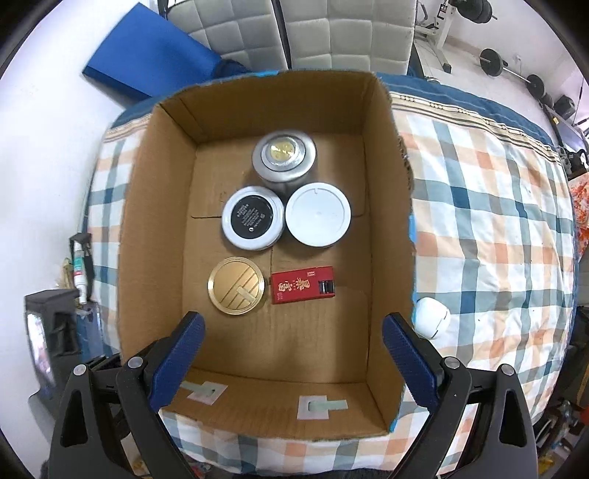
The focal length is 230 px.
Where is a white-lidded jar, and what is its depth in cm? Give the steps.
Pixel: (319, 213)
Opposite edges: (285, 214), (351, 214)
Apparent span = 351 − 285 = 66 px
True span ≈ 6.6 cm
Depth = focal length × true span ÷ apparent span = 230 × 6.6 ÷ 66 = 23.0 cm
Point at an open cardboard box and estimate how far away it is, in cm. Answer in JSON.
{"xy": [154, 220], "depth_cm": 21.7}
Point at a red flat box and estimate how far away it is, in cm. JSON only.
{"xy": [303, 284], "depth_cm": 24.4}
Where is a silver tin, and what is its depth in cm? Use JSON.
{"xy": [284, 156], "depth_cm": 21.4}
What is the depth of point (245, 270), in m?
0.237
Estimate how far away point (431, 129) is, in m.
0.253
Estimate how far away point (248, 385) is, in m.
0.227
